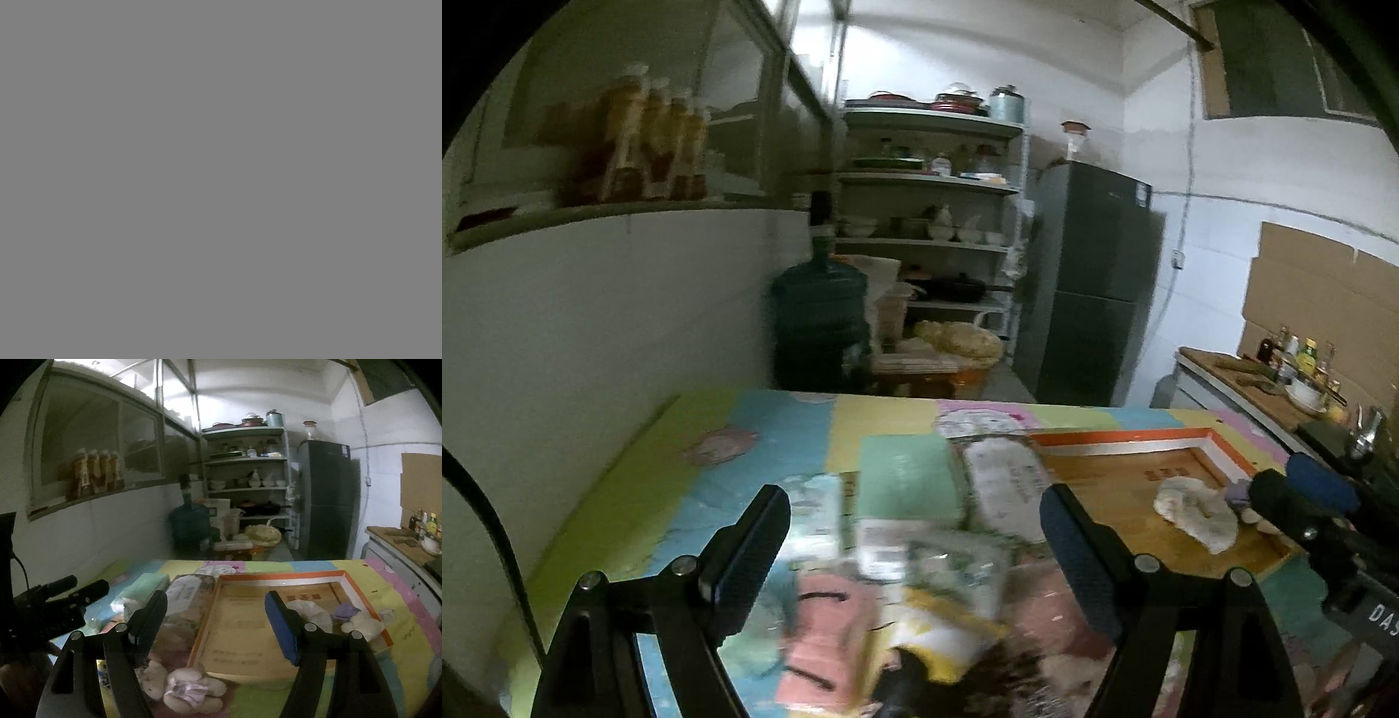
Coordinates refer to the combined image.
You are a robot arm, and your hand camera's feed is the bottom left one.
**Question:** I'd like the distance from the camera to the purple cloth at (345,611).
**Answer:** Approximately 20.4 centimeters.

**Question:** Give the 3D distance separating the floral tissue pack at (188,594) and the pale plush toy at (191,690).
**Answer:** Best guess: 15.8 centimeters.

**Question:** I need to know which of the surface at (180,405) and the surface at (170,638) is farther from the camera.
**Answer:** The more distant is the surface at (180,405).

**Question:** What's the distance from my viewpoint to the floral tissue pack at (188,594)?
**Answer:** I'd estimate 27.3 centimeters.

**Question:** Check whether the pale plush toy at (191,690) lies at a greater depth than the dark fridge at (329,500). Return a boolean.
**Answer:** False

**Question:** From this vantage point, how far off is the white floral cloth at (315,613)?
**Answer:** Roughly 22.9 centimeters from the viewpoint.

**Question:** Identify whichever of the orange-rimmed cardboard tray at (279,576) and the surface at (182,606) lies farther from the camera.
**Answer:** It would be the orange-rimmed cardboard tray at (279,576).

